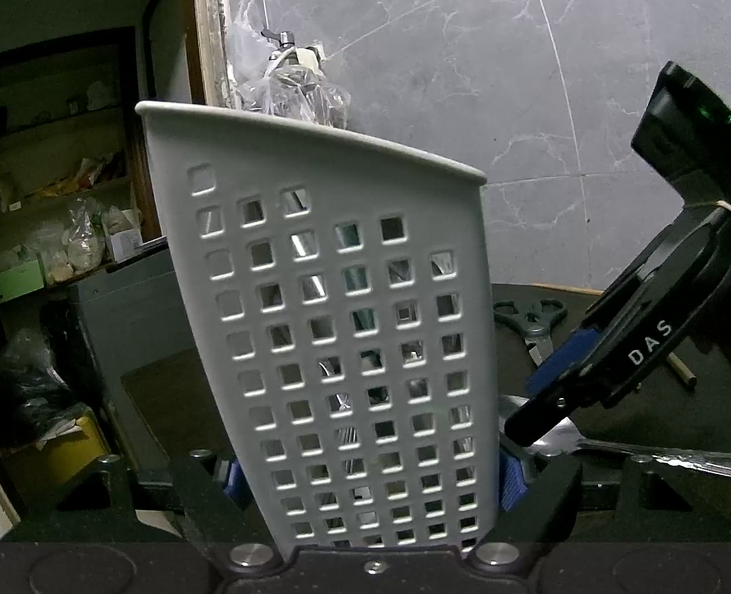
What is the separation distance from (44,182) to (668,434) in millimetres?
2171

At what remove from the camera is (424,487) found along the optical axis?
9.6cm

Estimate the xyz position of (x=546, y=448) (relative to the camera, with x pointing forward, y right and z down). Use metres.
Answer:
(0.212, 0.101, 0.083)

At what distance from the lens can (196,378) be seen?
42.7 cm

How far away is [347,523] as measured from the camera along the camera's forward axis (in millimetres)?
96

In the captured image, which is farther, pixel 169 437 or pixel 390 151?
pixel 169 437

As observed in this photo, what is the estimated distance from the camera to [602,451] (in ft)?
0.634

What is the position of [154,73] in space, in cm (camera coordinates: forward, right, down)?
(155.2, -94.4, -102.8)

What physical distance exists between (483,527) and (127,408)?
1.149 m

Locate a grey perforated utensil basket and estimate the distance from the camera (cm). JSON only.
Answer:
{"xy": [337, 304], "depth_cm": 8.6}

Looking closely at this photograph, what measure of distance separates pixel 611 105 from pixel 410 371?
1.567 ft

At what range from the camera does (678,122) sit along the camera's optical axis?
0.134m

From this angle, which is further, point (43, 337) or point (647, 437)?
point (43, 337)

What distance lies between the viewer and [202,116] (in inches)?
2.96

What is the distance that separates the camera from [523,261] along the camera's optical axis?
561 mm

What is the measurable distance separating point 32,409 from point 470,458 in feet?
5.413

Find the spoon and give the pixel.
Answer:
(668, 453)

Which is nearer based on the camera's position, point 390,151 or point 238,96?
point 390,151

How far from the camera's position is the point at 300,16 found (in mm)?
738
